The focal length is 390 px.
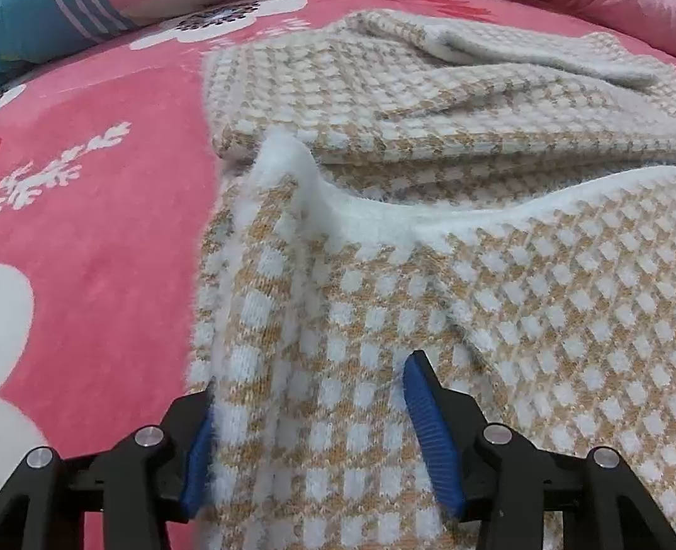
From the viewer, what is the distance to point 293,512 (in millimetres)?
89

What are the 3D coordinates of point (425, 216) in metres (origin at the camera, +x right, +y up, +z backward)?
(0.034, 0.022, -0.146)

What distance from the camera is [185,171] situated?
0.623 feet

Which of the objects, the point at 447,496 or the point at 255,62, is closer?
the point at 447,496

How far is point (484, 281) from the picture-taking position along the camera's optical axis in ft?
0.409

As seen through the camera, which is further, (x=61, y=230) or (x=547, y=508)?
(x=61, y=230)

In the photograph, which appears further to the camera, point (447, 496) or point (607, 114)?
point (607, 114)

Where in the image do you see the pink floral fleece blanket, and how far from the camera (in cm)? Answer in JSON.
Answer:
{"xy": [57, 218], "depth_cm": 17.7}

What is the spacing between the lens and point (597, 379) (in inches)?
4.15

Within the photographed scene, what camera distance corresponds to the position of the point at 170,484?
6.5 cm

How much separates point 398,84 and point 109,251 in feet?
0.561

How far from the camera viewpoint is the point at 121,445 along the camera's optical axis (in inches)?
2.71

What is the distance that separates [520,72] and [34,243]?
0.292 m

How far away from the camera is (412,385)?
0.106m

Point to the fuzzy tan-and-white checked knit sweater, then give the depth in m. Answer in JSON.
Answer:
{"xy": [511, 294], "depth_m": 0.122}

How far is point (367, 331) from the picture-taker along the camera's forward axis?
0.120 meters

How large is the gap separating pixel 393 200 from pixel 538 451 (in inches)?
4.47

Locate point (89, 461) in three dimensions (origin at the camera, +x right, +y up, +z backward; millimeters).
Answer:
(-56, -43, -67)

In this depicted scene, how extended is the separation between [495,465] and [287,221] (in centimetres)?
8.6
